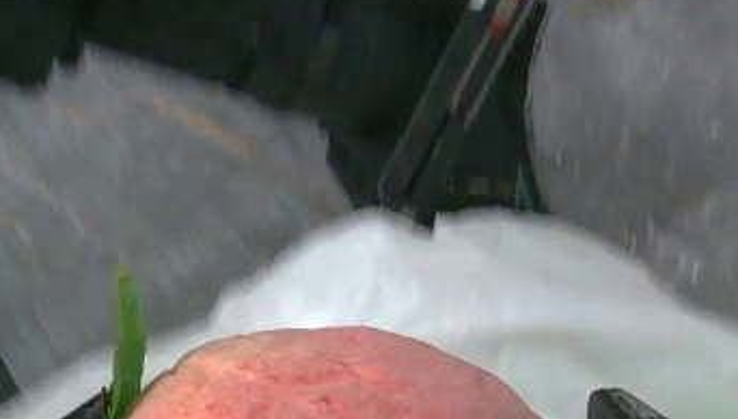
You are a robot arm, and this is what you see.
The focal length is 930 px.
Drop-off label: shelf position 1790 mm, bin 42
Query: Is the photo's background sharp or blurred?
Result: Blurred.
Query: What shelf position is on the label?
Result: The label gives a shelf position of 1790 mm.
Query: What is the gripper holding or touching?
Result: A rounded, speckled pink object sits between the gripper's tips, but it's not clear whether they touch it.
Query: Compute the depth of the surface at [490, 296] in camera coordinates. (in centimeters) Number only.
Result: 31.4
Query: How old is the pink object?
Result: Can't tell from the photo.
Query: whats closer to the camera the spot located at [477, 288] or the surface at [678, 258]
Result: spot located at [477, 288]
